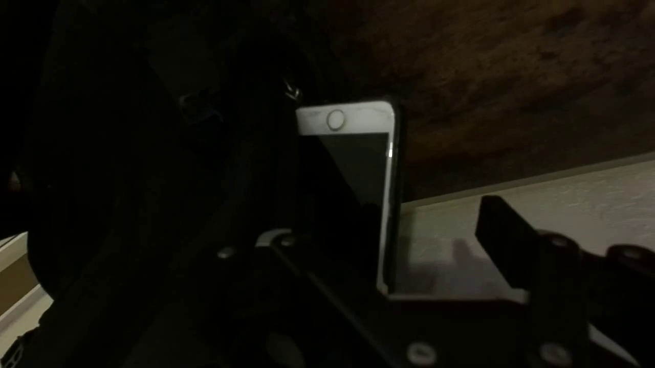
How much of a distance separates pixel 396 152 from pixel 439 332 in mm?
103

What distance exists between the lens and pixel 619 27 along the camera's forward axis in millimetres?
241

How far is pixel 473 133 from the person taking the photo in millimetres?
308

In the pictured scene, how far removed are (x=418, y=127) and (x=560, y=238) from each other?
0.682 feet

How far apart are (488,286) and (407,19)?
0.206 meters

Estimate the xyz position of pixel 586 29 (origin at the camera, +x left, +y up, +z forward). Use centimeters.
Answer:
(-16.8, 10.2, 24.6)

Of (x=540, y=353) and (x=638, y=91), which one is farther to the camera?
(x=638, y=91)

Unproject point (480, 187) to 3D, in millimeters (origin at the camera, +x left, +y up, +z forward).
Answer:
(-135, -2, 337)

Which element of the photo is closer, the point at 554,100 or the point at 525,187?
the point at 554,100

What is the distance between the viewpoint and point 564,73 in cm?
26.4

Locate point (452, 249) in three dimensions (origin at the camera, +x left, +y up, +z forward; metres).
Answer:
(-0.104, -0.055, 0.320)

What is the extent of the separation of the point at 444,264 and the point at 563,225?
94 mm

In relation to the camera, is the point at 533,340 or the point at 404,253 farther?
the point at 404,253

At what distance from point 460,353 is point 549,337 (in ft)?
0.057

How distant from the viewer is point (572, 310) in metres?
0.083

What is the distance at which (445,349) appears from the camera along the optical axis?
0.244 ft

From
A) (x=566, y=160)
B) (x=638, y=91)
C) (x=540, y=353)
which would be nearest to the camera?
(x=540, y=353)

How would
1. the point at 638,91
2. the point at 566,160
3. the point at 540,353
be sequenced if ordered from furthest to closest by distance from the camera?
the point at 566,160
the point at 638,91
the point at 540,353

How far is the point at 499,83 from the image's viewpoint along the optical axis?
0.280 m

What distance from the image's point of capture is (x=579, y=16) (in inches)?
9.59

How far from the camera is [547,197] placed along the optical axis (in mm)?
313

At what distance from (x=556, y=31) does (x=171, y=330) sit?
0.938 feet

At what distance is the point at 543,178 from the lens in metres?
0.314
